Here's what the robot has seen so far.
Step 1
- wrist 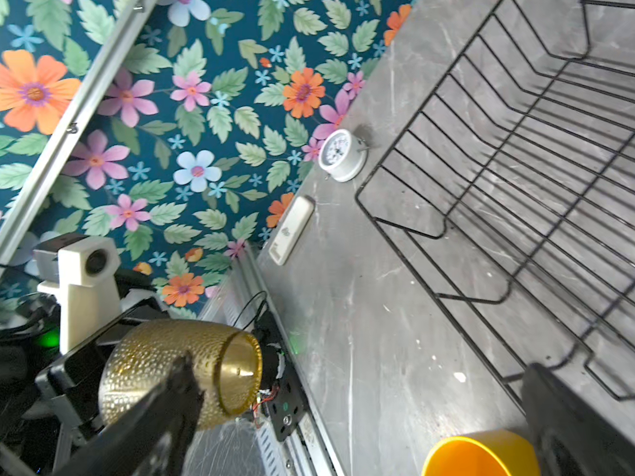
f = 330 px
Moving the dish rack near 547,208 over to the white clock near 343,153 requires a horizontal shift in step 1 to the left.
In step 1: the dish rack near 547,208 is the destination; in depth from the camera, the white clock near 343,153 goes closer
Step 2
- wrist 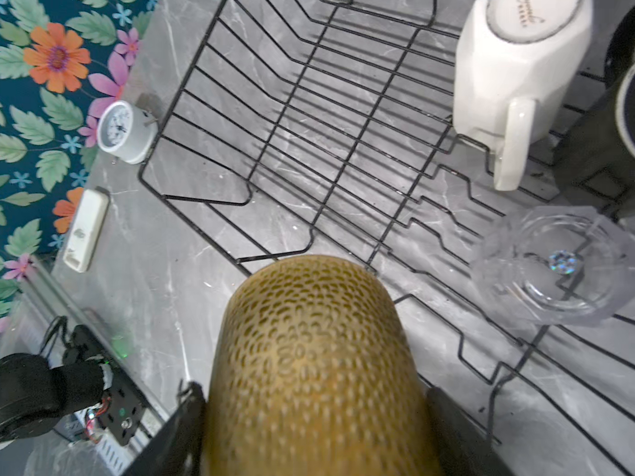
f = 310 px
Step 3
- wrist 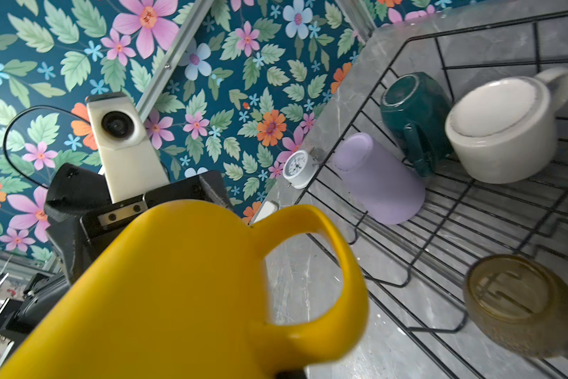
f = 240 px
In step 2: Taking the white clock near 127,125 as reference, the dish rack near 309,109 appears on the right side in the photo.
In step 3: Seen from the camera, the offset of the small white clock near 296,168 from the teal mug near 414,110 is 11.3 cm left, 2.6 cm down and 29.3 cm forward.
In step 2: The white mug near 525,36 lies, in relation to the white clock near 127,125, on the right side of it in the image.
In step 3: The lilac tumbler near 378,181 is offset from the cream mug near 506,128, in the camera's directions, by 9.3 cm left, 4.2 cm down and 7.4 cm forward.
